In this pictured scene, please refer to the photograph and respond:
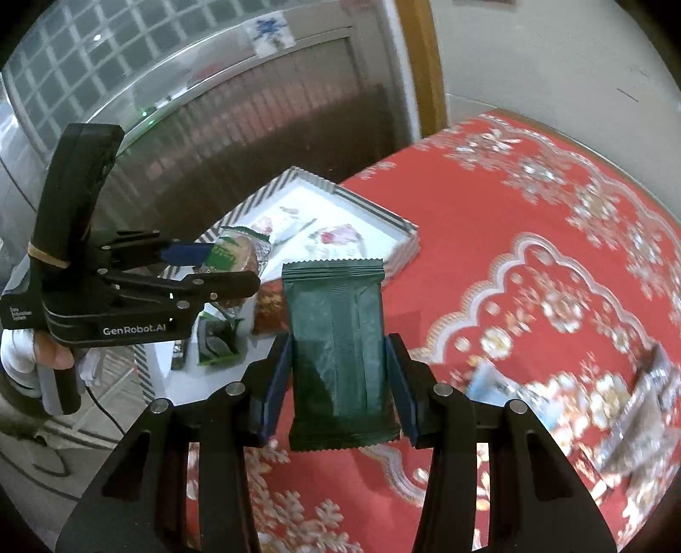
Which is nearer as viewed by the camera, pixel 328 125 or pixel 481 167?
pixel 481 167

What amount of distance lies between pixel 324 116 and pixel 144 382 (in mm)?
557

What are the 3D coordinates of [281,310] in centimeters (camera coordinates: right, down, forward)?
(-5.0, 2.9, 23.0)

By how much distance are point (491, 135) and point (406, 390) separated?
0.468 meters

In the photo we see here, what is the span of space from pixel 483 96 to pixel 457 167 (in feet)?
1.133

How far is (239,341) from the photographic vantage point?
24.8 centimetres

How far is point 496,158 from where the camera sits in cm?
31.2

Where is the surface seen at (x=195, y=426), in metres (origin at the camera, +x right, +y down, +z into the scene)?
(-0.043, 0.045, 0.062)

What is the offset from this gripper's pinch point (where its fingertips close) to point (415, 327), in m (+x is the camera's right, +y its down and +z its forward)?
(0.066, 0.006, 0.087)

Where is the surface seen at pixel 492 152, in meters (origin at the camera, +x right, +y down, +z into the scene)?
(0.241, -0.196, 0.323)

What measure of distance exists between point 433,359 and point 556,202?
0.267 meters

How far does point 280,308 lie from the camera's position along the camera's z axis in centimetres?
23.1

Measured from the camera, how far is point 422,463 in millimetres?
152

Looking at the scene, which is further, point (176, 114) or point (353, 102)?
point (353, 102)

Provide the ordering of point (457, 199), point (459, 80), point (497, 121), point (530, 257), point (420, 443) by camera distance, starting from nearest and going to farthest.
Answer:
point (420, 443) → point (530, 257) → point (457, 199) → point (497, 121) → point (459, 80)

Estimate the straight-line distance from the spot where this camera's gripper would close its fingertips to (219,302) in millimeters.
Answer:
97

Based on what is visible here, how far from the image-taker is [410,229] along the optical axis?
0.781 feet

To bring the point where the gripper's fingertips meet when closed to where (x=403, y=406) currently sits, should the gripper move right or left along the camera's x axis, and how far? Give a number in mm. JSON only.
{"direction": "right", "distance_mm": 21}

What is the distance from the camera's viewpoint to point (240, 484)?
4.2 cm

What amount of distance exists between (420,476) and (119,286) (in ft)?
0.765

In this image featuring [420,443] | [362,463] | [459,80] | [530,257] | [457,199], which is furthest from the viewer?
[459,80]

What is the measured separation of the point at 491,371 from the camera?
6.46 inches

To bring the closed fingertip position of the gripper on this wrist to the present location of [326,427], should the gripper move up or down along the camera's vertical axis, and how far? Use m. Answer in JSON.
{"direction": "down", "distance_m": 0.029}

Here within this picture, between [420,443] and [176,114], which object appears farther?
[176,114]

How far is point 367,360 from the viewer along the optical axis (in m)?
0.112

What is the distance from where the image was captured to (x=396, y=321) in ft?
0.736

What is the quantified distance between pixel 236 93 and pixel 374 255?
0.376 m
